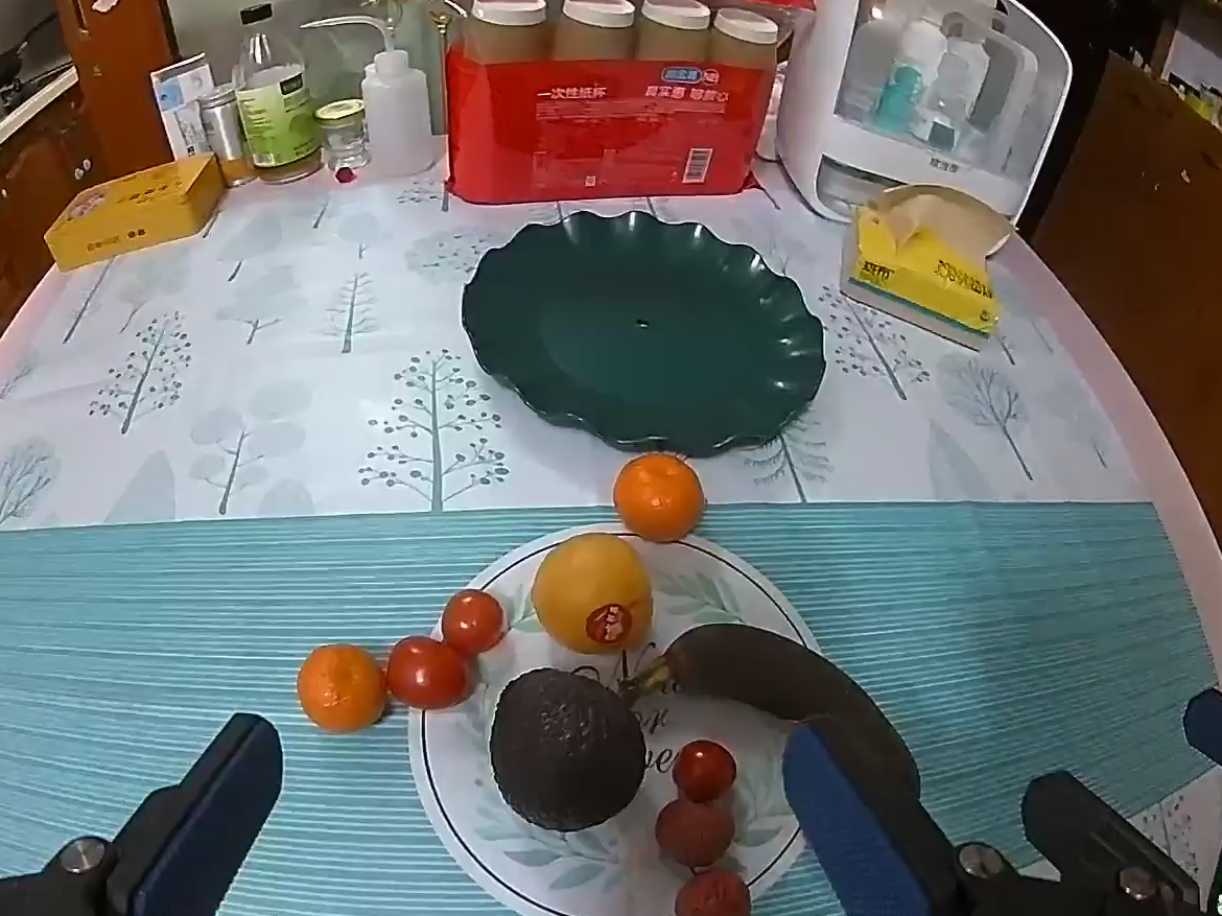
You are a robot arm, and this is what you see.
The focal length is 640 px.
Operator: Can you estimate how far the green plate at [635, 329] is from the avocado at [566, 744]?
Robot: Roughly 29.2 cm
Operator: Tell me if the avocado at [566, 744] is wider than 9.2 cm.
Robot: No
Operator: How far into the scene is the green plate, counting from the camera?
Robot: Roughly 41.2 cm
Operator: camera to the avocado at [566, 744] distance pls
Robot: Roughly 22.7 cm
